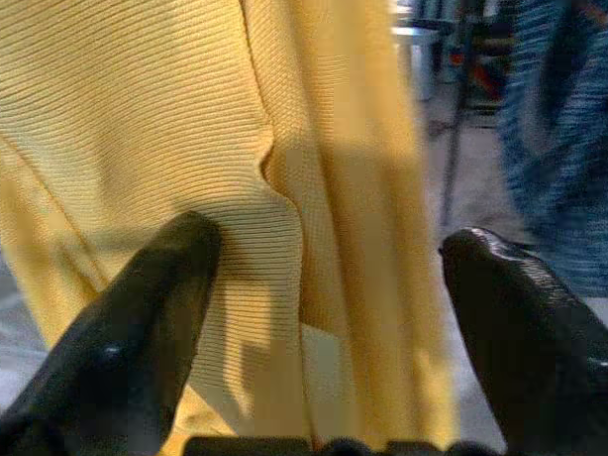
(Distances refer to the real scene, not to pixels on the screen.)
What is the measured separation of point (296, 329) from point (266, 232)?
0.093 ft

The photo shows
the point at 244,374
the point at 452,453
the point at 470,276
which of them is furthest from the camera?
the point at 244,374

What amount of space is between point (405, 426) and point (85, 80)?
5.33 inches

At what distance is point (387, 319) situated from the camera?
4.68 inches

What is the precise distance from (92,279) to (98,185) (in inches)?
1.27

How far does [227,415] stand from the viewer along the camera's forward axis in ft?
0.415

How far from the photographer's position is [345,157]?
0.102 metres

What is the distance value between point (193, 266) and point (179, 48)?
4.5 centimetres

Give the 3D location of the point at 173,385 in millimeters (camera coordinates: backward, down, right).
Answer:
(-73, 29, -24)

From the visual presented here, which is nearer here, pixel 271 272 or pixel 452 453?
pixel 452 453

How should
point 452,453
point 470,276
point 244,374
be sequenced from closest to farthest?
point 452,453
point 470,276
point 244,374

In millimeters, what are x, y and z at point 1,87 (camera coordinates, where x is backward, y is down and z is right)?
(-84, -30, -64)

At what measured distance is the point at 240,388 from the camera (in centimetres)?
12.1

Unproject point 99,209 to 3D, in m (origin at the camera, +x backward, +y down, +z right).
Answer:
(-0.109, -0.005, -0.056)

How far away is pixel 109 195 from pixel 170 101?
0.036 metres

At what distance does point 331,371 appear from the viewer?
4.44 inches

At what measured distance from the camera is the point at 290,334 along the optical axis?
0.350ft

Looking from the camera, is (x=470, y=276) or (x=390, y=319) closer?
(x=470, y=276)

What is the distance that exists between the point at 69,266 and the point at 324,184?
0.081m

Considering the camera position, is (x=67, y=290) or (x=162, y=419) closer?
(x=162, y=419)

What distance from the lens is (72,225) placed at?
0.114m

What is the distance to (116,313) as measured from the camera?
6.3cm

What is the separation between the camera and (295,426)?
4.78 inches
